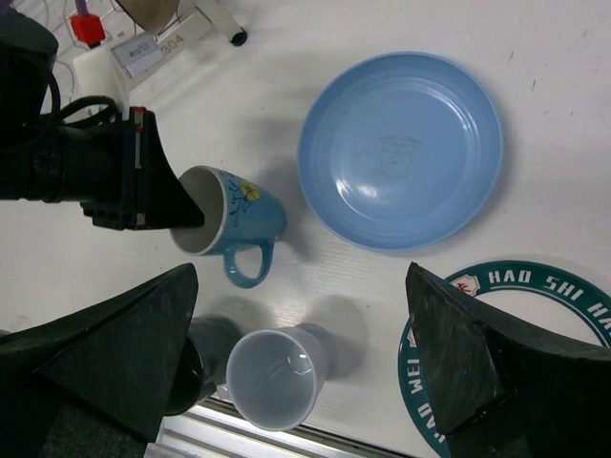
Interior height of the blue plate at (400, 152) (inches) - 0.8 inches
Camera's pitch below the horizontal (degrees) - 69°
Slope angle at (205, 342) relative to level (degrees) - 87°
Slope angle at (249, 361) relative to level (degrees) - 67°
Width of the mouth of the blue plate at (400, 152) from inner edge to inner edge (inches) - 7.5 inches
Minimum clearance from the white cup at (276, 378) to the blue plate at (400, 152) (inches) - 3.6 inches
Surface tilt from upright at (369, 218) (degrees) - 81°
